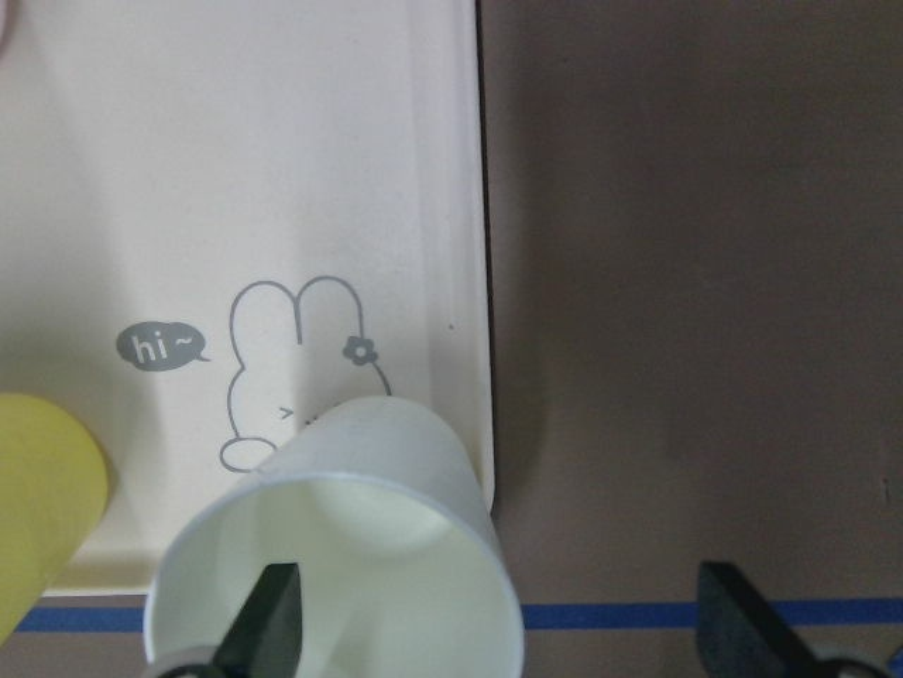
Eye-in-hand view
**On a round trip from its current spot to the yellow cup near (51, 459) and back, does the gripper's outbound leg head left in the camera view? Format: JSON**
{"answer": "yes"}

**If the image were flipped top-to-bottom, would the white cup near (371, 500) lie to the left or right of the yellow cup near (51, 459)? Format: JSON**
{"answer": "right"}

